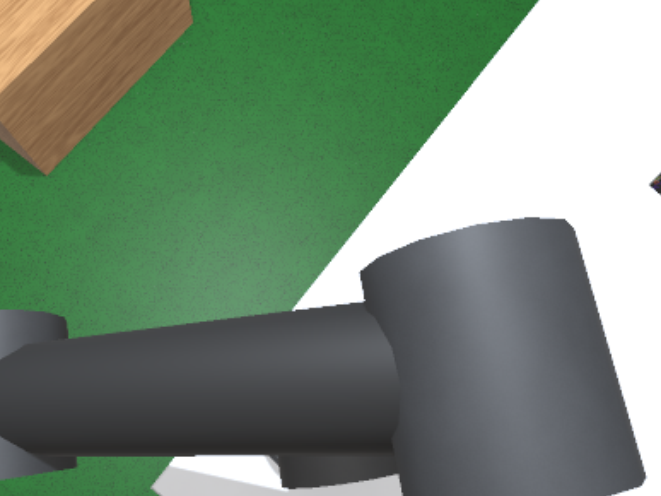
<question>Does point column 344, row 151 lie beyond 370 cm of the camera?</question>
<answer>no</answer>
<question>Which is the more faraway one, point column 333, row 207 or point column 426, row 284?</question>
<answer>point column 333, row 207</answer>
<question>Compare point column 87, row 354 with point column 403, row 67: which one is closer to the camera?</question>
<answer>point column 87, row 354</answer>
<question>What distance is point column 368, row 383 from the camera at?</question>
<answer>23.9 cm</answer>
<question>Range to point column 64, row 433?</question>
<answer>29.9 cm</answer>
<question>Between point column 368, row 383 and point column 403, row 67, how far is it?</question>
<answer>146.1 cm</answer>
